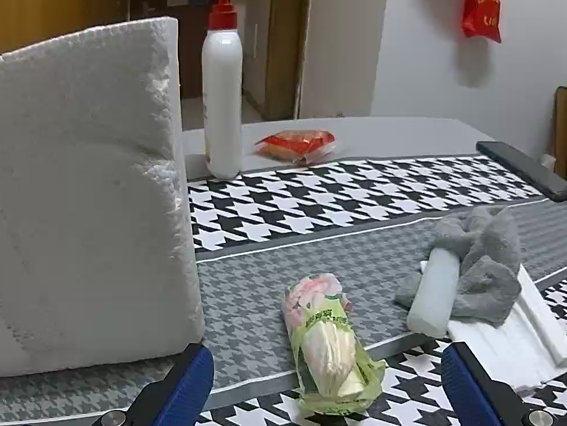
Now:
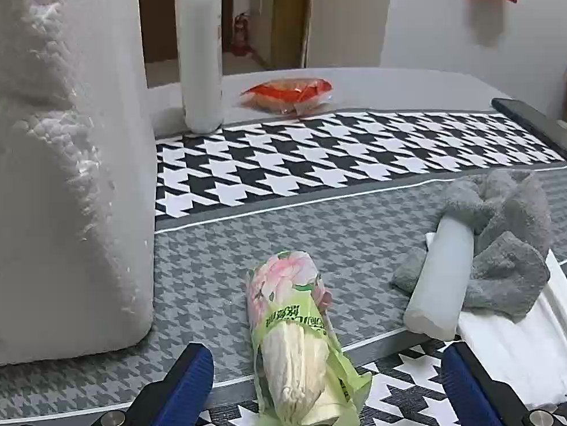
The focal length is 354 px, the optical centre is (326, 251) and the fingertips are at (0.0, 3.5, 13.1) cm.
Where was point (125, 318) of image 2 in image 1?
[189, 324]
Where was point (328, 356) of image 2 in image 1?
[355, 345]
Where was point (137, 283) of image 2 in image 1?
[198, 297]
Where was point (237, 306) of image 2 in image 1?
[272, 320]
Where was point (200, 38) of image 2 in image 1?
[226, 94]
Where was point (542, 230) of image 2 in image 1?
[513, 253]
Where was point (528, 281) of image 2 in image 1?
[503, 293]
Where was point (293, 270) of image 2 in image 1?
[323, 286]
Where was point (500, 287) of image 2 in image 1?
[481, 300]
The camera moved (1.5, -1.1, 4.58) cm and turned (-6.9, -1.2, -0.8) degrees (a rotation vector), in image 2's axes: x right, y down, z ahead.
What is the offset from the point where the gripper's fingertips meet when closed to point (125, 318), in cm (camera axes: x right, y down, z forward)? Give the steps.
In image 1: (189, 324)
Lens distortion: too large to triangulate
Depth ~ 12.4 cm
Right of the camera ~ -8.1 cm
Down from the camera ~ 2.7 cm
From the fingertips = (right, down, depth) - fingertips = (-8.1, 2.7, 12.4) - (0.0, 3.5, 13.1) = (-8.1, -0.8, -0.7) cm
Between the fingers? no
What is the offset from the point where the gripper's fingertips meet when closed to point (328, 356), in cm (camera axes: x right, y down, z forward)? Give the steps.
In image 1: (355, 345)
Lens distortion: small
With the camera's turn undone = (355, 345) rotated by (6.9, 1.2, 0.8) degrees = (361, 301)
Shift in y = 301 - 356 = -55 px
Pixels from centre = 301 - 251 = 50 px
Depth = (focal length * move down - pixels from centre * move ahead) / shift = (354 * (-1.1) - 50 * 4.58) / (-55) = (-389.4 - 229) / (-55) = -618.4 / (-55) = 11.2 cm
Right of the camera = (x - centre x) * depth / focal length = (328 - 326) * 11.2 / 354 = 0.1 cm
Down from the camera = (y - centre y) * depth / focal length = (356 - 251) * 11.2 / 354 = 3.3 cm
From the fingertips = (right, down, depth) - fingertips = (0.1, 3.3, 11.2) - (0.0, 3.5, 13.1) = (0.1, -0.2, -1.9) cm
Between the fingers? yes
